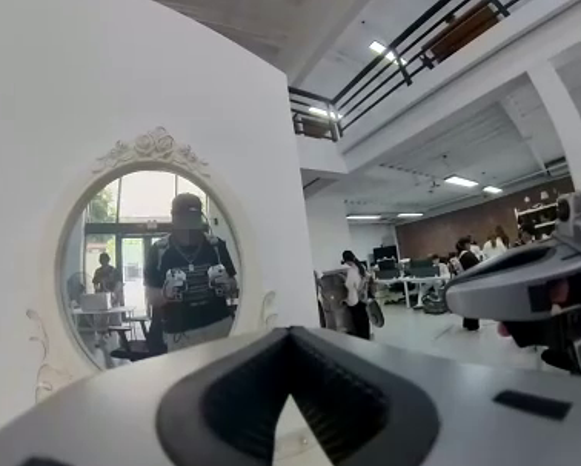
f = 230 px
Prompt: what depth is the spot at 414,139 at
(Unit: feet) Reply in plain English.
Response: That's 7.9 ft.

Prompt: Find the distance between the spot at 460,143 and the camera. (Unit: feet) Reply in plain English.
Response: I'd say 9.3 ft.

Prompt: Range to the spot at 195,334 in feet? Reply in plain English.
Response: Looks like 1.8 ft.

Prompt: Range to the spot at 265,126 in feet? Reply in plain English.
Response: 2.5 ft from the camera.

